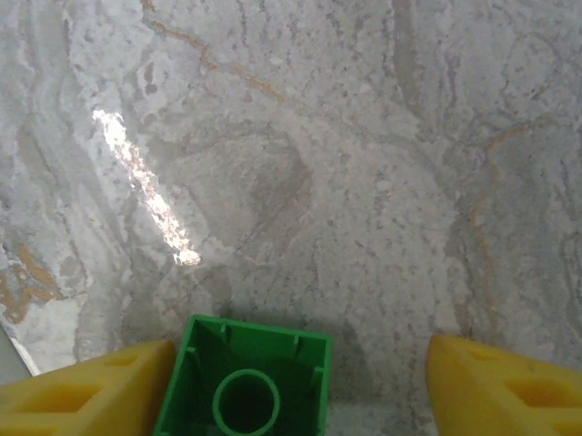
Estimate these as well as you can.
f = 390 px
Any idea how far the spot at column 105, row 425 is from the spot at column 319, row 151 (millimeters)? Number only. 67
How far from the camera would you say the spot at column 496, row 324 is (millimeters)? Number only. 93
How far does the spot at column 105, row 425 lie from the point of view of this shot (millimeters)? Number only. 62
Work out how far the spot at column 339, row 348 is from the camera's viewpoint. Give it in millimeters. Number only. 96
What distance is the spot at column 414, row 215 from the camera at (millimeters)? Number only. 92
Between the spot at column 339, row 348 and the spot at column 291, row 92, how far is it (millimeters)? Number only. 63
